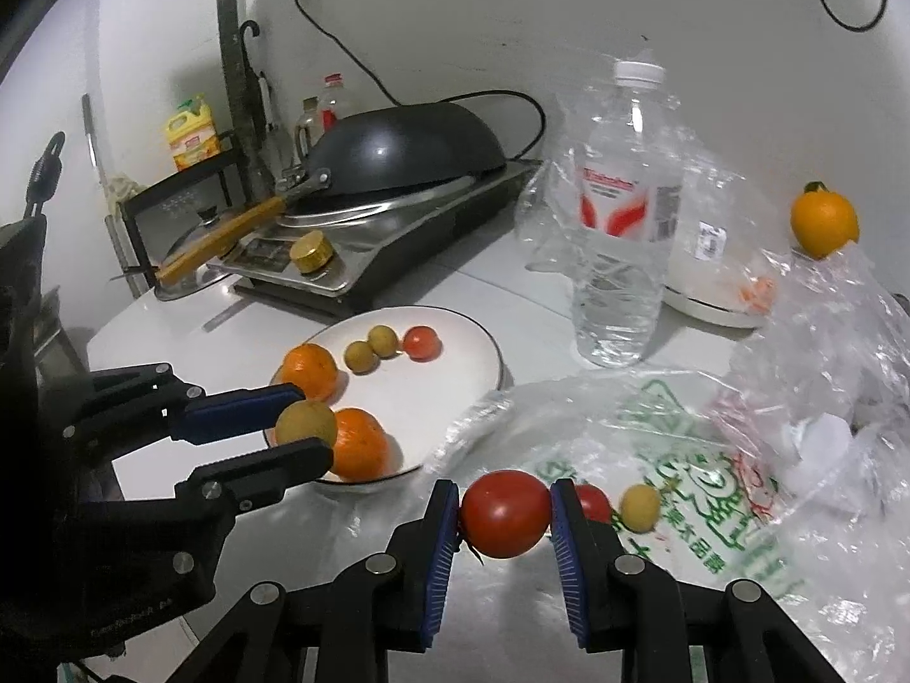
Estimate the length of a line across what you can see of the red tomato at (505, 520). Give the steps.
Physical size ~ 2.7 cm
Edges: (505, 469), (505, 559)
Size in pixels = 559 - 469 = 90 px
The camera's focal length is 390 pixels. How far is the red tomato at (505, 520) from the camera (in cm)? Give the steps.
Depth = focal length * physical size / size in pixels = 390 * 2.7 / 90 = 11.7 cm
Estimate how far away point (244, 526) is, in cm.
20.6
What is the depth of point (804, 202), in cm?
32.4
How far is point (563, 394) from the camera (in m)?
0.226
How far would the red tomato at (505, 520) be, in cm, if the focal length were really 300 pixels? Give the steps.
Depth = focal length * physical size / size in pixels = 300 * 2.7 / 90 = 9.0 cm
